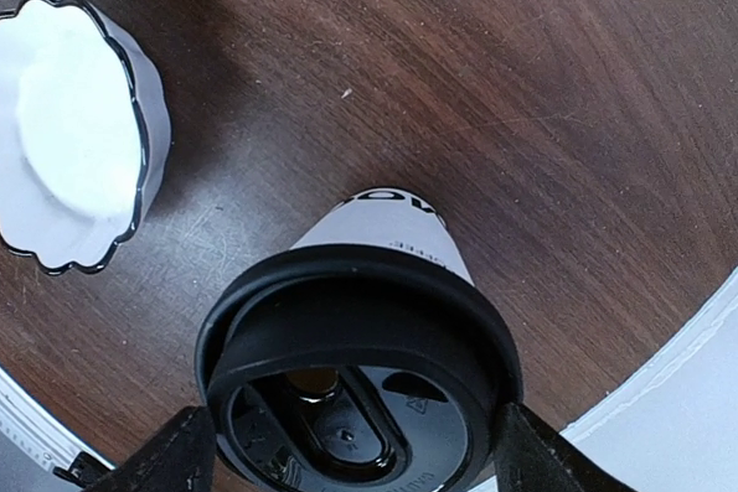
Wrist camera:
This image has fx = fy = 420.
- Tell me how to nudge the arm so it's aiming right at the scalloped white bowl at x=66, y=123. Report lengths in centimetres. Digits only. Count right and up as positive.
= [-15.7, 5.3]
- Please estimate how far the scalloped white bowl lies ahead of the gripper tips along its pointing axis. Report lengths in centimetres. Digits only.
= 13.3
